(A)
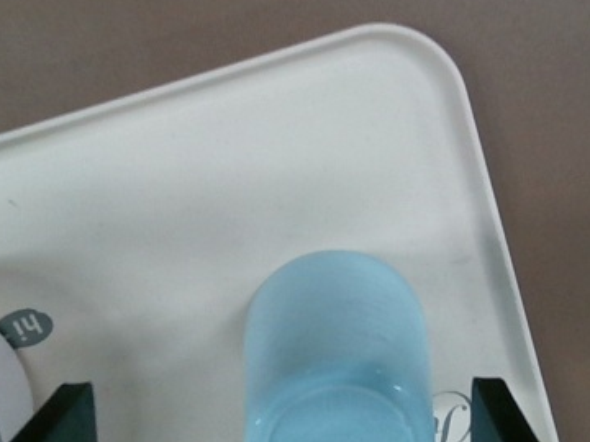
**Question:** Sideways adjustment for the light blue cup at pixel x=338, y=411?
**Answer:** Close to 0.014 meters to the right.

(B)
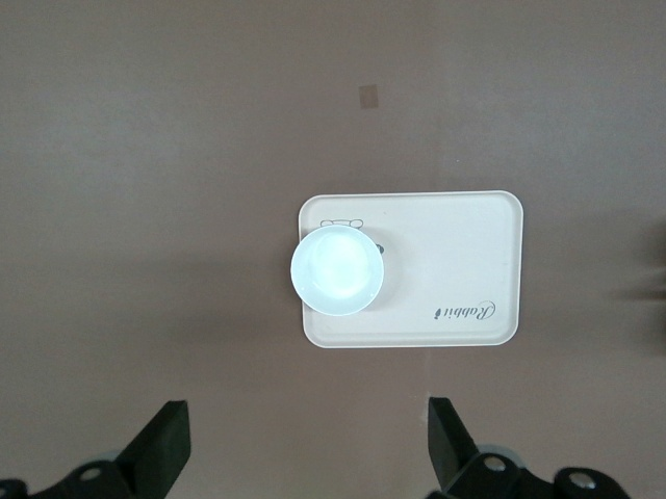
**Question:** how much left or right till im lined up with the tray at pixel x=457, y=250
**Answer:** 0.178 meters to the right to line up with the tray at pixel x=457, y=250.

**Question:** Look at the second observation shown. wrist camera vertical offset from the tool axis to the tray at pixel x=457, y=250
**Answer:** Go 0.033 meters up.

